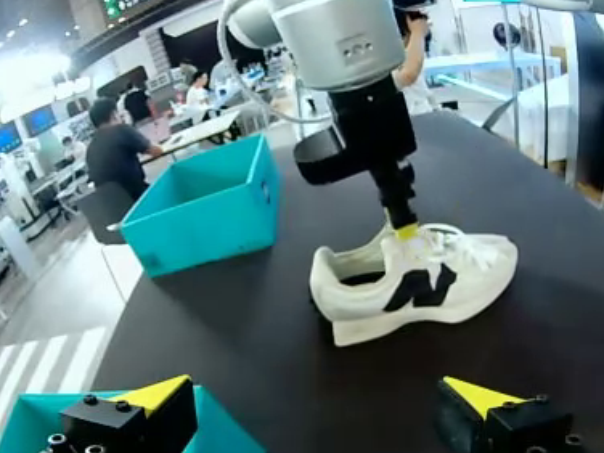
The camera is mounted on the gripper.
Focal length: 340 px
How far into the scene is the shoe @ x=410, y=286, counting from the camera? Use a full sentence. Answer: Along the camera's viewing axis, the shoe @ x=410, y=286 is 37.9 centimeters out.
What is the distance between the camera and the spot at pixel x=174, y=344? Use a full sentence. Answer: The camera sees the spot at pixel x=174, y=344 at a depth of 50.3 centimeters.
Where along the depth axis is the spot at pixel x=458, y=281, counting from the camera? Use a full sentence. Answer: The spot at pixel x=458, y=281 is at a depth of 38.3 centimeters.
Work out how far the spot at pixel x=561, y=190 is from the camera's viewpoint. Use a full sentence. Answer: The distance between the camera and the spot at pixel x=561, y=190 comes out to 55.6 centimeters.
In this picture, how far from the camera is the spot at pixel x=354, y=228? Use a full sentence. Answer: From the lens, the spot at pixel x=354, y=228 is about 64.3 centimeters away.
